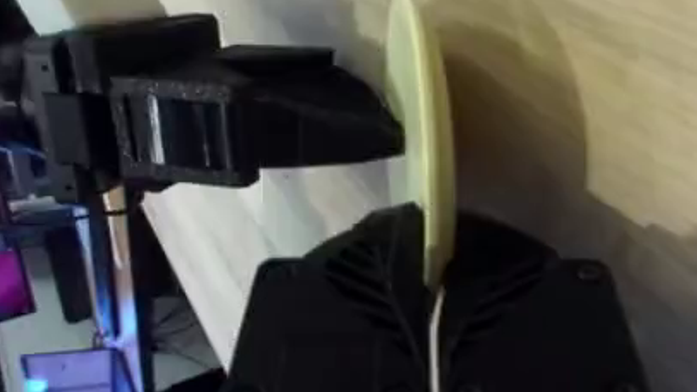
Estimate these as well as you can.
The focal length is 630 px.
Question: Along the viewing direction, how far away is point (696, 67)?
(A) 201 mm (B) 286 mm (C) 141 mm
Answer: (C) 141 mm

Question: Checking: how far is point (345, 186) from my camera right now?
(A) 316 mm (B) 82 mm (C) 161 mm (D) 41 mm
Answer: (A) 316 mm

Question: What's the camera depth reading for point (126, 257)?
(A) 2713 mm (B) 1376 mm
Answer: (B) 1376 mm

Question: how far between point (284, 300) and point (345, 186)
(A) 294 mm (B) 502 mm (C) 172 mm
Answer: (C) 172 mm

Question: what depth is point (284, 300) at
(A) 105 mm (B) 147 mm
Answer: (B) 147 mm

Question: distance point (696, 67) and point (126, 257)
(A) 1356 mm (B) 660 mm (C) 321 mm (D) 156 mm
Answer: (A) 1356 mm

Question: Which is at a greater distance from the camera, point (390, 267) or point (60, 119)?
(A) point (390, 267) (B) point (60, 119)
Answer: (B) point (60, 119)

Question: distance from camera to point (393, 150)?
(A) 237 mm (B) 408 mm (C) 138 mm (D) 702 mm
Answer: (A) 237 mm

